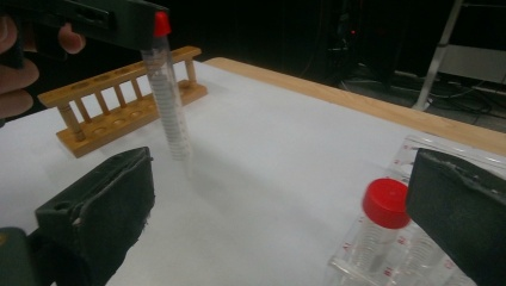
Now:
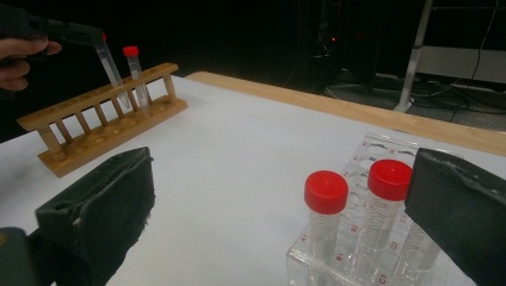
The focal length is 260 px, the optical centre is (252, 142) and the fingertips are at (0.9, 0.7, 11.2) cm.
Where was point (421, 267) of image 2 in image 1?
out of view
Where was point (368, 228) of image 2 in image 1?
[420, 242]
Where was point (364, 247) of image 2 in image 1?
[413, 261]
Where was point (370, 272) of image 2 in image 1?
out of view
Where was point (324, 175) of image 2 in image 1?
[388, 185]
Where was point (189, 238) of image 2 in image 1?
[208, 234]
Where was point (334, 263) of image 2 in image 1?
[380, 277]
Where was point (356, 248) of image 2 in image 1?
[404, 262]
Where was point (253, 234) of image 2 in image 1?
[278, 233]
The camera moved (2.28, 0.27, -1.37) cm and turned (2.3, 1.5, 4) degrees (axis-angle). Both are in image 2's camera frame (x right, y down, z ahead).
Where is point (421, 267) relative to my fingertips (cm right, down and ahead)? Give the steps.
In image 1: out of view, so can't triangulate
Estimated depth ≈ 14.2 cm
Right of the camera = (x - centre x) × depth / focal length = (421 - 252) × 14.2 / 260 = 9.2 cm
Down from the camera = (y - centre y) × depth / focal length = (267 - 142) × 14.2 / 260 = 6.8 cm
Offset = (right, down, depth) - fingertips = (9.2, 6.8, 14.2) - (0.9, 0.7, 11.2) = (8.3, 6.1, 3.0) cm
Between the fingers? no
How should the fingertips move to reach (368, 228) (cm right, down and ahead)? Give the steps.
In image 1: (420, 242)
Lens distortion: small
Corrected for the turn = (420, 242) rotated by (-2.3, -1.5, -4) degrees = (420, 241)
Shift in x = 420 - 368 = 52 px
Pixels from centre = 420 - 252 = 168 px
Depth = (focal length × move right - pixels from centre × move ahead) / shift = (260 × 2.28 - 168 × (-1.37)) / 52 = (592.8 - (-230.16)) / 52 = 822.96 / 52 = 15.8 cm
Right of the camera = (x - centre x) × depth / focal length = (368 - 252) × 15.8 / 260 = 7.0 cm
Down from the camera = (y - centre y) × depth / focal length = (228 - 142) × 15.8 / 260 = 5.2 cm
Offset = (right, down, depth) - fingertips = (7.0, 5.2, 15.8) - (0.9, 0.7, 11.2) = (6.1, 4.5, 4.6) cm
Between the fingers? no
